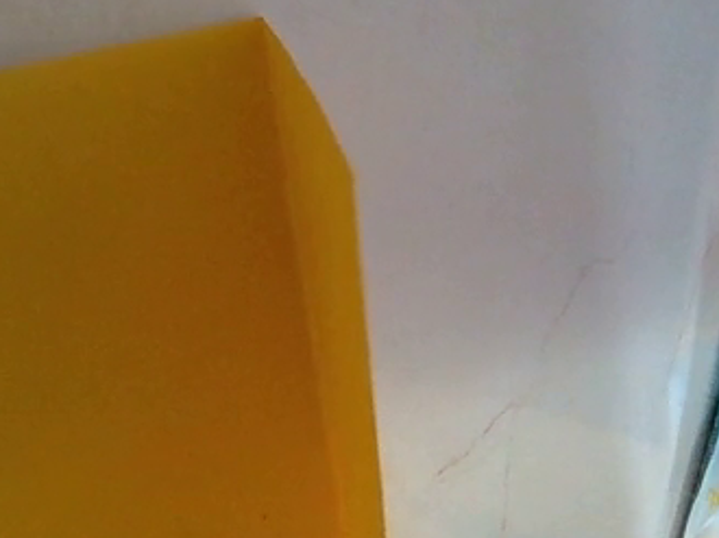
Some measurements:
Of the paper at 9,412 and pixel 465,351, the one in front from the camera's view is the paper at 9,412.
Relative to the camera, pixel 5,199 sits at a depth of 10.8 cm.
Relative to the camera, pixel 216,109 sits at a depth of 13.2 cm.
